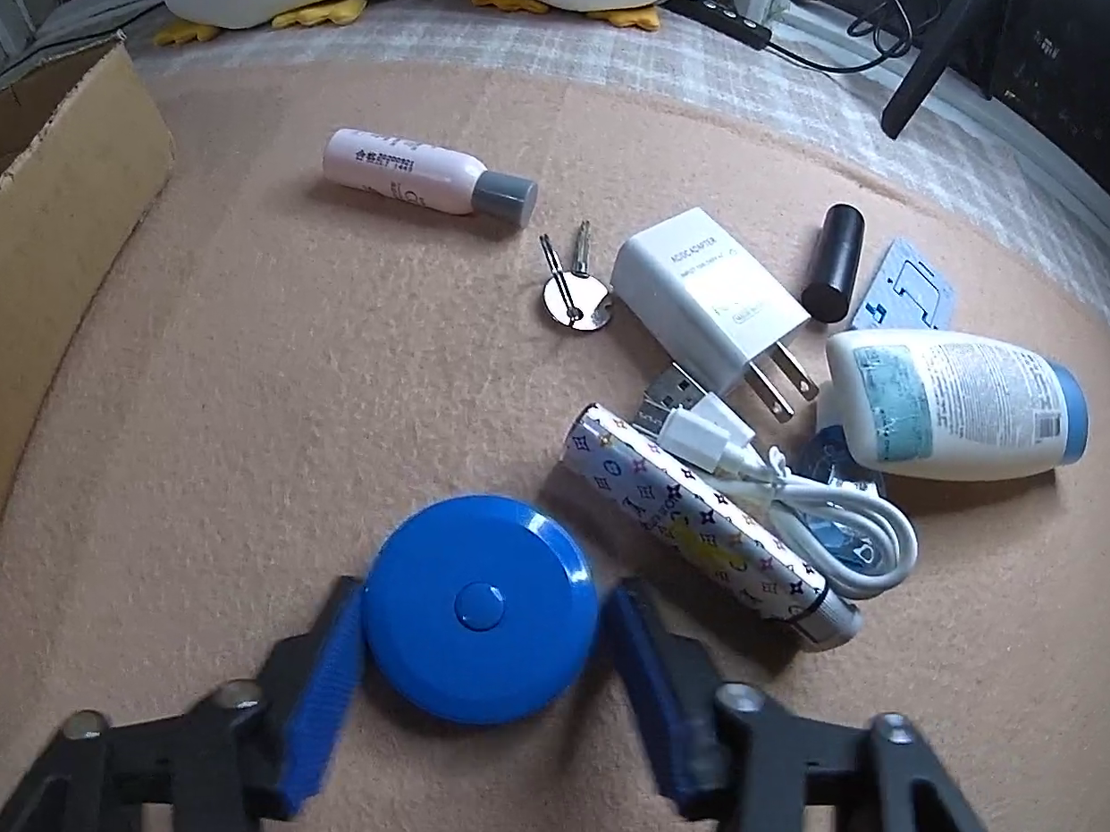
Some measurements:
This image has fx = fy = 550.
If the blue round disc and the white charger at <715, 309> were packed in a box in reverse order from how the photo shows them, which side would the blue round disc be on, right or left? Right
If I add a logo on one half, which half keeps it off the large white bottle at <943, 406>, left or right? Left
Suppose the white charger stays put and the blue round disc gets nudged away from it. Seen from the camera, does the blue round disc slide right or left? Left
